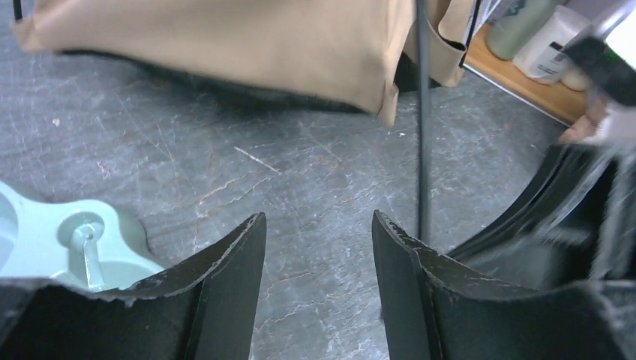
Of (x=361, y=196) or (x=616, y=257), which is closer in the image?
(x=616, y=257)

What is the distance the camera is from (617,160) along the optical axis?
0.12 meters

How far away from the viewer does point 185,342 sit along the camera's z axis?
0.06 meters

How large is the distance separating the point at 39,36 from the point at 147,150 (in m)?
0.15

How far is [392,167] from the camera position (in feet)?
1.54

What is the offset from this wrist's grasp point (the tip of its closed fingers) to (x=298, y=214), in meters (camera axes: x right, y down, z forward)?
(-0.028, 0.022, 0.245)

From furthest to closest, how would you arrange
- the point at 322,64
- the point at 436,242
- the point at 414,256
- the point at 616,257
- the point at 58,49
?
the point at 436,242 → the point at 58,49 → the point at 322,64 → the point at 616,257 → the point at 414,256

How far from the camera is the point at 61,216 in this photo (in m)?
0.28

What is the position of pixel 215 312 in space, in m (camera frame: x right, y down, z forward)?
(-0.026, 0.032, 0.079)

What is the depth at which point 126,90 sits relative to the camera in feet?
1.36

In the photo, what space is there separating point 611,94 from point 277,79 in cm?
22.0

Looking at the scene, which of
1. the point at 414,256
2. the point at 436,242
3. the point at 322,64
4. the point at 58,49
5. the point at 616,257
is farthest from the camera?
the point at 436,242

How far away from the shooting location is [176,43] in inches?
11.27

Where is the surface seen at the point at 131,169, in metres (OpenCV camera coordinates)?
(-0.218, -0.012, 0.366)

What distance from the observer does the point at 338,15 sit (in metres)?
0.23

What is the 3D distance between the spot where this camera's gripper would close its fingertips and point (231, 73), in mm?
195

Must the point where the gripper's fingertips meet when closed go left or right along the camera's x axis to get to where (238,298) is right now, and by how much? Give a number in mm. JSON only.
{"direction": "left", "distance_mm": 25}

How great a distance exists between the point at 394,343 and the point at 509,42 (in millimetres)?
727

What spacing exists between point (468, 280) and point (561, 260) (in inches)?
3.37

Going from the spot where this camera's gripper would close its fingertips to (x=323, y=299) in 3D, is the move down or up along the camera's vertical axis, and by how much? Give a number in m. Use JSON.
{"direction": "down", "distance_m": 0.111}

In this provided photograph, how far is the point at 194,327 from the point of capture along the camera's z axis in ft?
0.21

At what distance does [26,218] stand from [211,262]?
281 millimetres

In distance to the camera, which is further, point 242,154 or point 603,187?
point 242,154

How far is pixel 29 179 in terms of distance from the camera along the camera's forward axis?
0.33m

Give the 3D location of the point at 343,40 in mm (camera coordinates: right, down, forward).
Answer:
(15, -102, 236)

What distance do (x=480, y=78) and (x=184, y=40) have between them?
573 millimetres

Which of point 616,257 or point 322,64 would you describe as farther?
point 322,64
